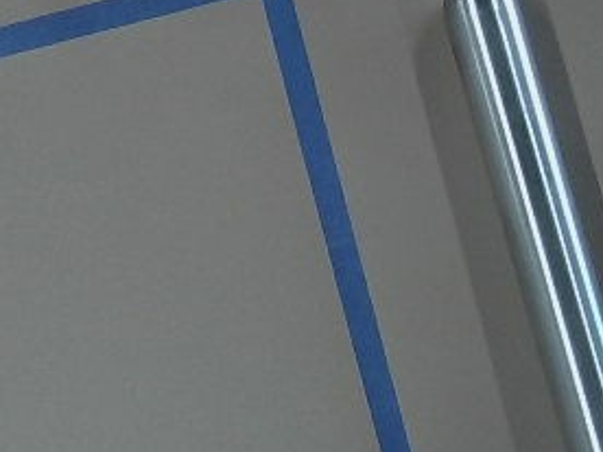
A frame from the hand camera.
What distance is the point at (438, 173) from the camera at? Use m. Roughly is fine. The depth is 0.34 m.
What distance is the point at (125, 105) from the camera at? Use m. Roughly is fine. The depth is 0.34 m.
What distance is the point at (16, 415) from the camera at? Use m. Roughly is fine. The depth is 0.35 m.
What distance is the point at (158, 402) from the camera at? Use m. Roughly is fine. The depth is 0.35 m.
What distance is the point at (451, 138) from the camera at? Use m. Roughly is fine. The depth is 0.34 m.
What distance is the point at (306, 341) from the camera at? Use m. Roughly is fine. The depth is 0.35 m.
